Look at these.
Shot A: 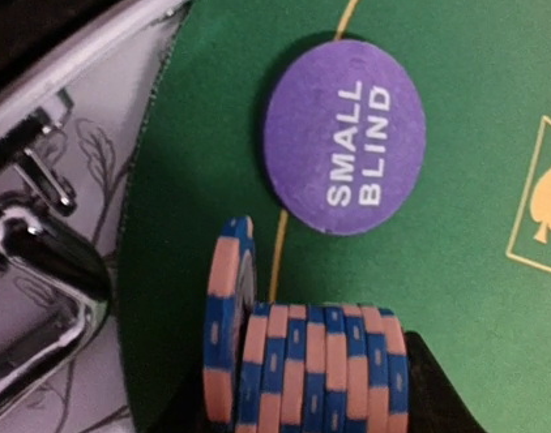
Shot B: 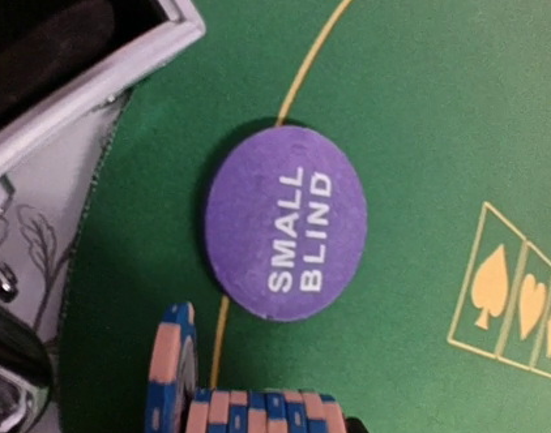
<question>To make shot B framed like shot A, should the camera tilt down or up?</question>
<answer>Down.</answer>
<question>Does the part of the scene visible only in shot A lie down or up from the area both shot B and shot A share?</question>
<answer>Down.</answer>
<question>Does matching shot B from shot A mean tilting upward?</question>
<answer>Yes.</answer>
